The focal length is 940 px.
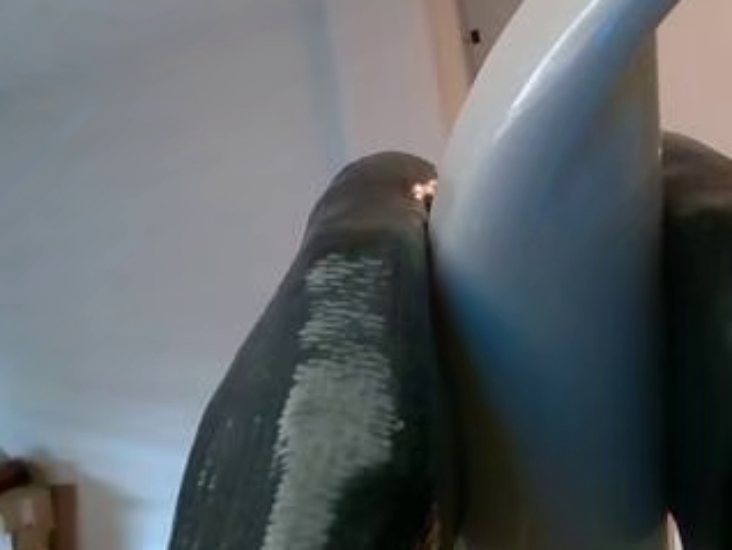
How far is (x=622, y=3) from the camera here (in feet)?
0.214

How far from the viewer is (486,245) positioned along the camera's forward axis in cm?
6.8

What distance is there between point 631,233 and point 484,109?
15mm

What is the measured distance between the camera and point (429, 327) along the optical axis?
0.224 ft

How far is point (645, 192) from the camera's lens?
69mm

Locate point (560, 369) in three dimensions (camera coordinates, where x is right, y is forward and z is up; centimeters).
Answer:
(1.5, 7.0, -0.7)

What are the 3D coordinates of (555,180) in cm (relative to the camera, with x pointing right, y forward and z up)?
(1.4, 6.7, 0.7)

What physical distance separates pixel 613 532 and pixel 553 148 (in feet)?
0.110

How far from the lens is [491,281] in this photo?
6.9 cm

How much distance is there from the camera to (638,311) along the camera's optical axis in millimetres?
71

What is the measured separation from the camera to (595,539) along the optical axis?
0.257 feet

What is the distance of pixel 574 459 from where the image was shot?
0.074m

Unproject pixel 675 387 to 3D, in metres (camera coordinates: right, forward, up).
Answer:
(0.025, 0.074, -0.009)

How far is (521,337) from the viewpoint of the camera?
0.069 meters
